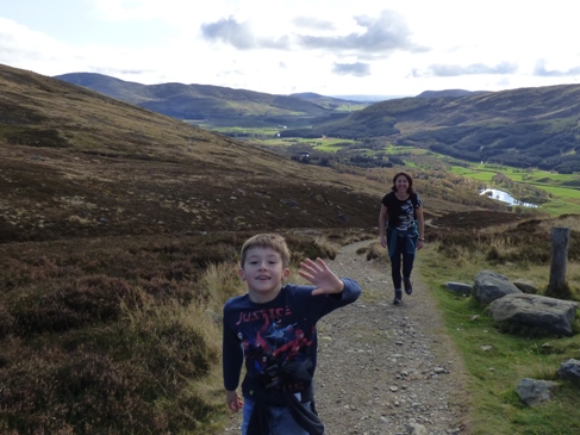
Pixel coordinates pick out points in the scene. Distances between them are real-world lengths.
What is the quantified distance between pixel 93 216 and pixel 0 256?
18.0 metres

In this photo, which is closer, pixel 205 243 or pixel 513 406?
pixel 513 406

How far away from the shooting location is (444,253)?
64.6ft

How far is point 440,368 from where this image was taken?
849 cm

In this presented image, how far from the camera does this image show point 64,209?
33.2 meters

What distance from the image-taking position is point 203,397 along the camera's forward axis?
723 centimetres

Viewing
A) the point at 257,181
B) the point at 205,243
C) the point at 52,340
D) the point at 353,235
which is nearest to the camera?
the point at 52,340

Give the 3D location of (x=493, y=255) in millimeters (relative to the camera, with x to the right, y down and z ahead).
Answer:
(8049, 1514, 18184)

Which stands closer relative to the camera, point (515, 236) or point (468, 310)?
point (468, 310)

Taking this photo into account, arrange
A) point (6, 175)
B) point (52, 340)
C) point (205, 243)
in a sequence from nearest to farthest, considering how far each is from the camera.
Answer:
point (52, 340) < point (205, 243) < point (6, 175)

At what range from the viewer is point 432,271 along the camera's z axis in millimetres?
17159

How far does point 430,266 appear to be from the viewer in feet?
59.3

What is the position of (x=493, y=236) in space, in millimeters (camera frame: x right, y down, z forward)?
(9414, 892, 21246)

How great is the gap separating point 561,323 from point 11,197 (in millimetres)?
33531

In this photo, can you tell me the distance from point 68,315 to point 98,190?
3078 centimetres

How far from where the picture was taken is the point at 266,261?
4.17m

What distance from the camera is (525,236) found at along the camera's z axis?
20.7m

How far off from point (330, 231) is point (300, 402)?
27143 millimetres

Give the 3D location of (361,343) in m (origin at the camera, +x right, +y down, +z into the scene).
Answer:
(1.50, 2.59, 9.83)

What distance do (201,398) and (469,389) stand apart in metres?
4.17

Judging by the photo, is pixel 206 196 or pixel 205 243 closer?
pixel 205 243

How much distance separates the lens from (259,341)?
14.0ft

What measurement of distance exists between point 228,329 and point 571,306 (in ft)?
30.0
